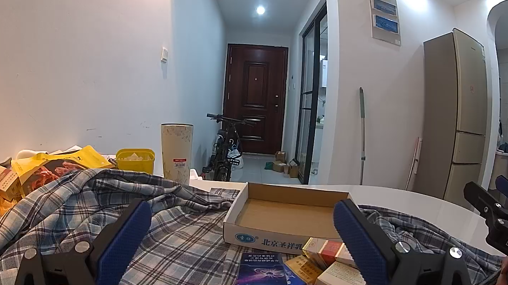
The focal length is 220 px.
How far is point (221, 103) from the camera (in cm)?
411.6
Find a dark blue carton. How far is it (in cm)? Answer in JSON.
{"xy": [261, 281], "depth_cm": 17.9}
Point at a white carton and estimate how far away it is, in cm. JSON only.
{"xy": [339, 284], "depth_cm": 17.0}
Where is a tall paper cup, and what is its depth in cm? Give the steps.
Position in the image: (175, 154)
Edges: (161, 152), (191, 154)
Size in the image = sqrt((191 - 161)**2 + (154 - 152)**2) = 30 px
True size ~ 7.5 cm
Distance from the camera = focal length * true size / size in the image = 220 * 7.5 / 30 = 55.0 cm
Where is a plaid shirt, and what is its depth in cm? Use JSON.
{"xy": [179, 238], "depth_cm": 32.3}
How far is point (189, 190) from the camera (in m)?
0.462
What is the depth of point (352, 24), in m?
1.464
